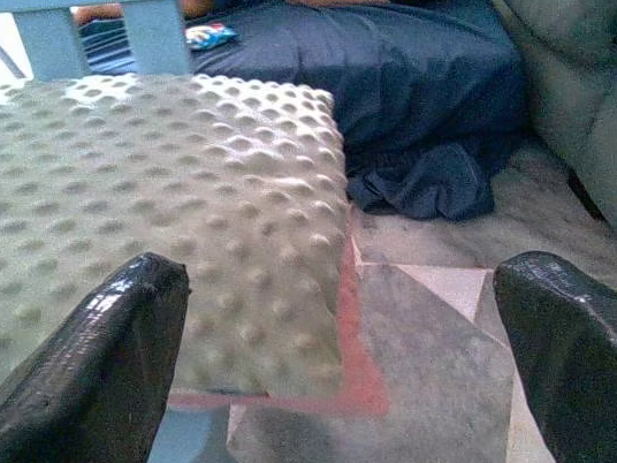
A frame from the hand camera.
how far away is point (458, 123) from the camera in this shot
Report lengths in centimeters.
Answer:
84.0
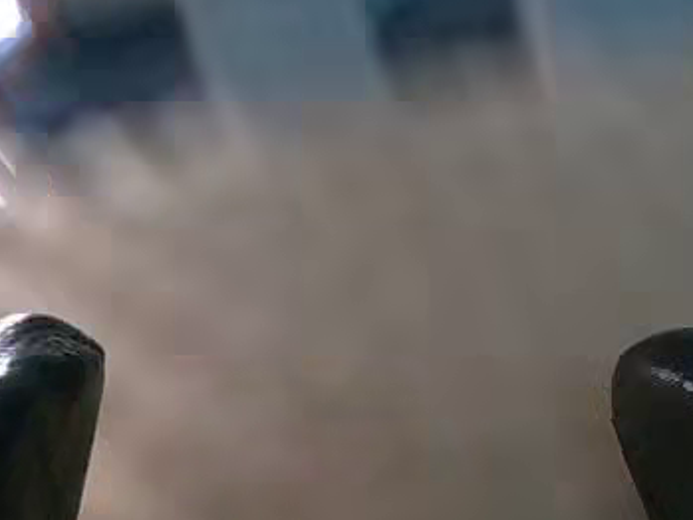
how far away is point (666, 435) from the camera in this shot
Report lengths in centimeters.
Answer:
8.7
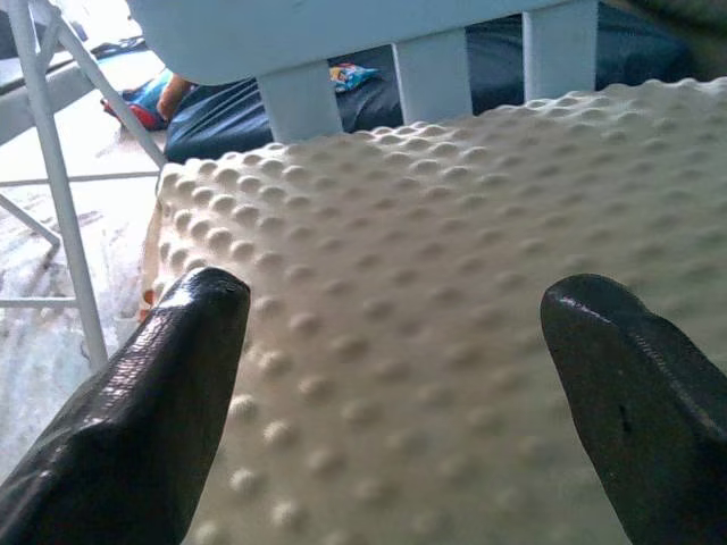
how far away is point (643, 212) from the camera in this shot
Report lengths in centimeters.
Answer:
17.5
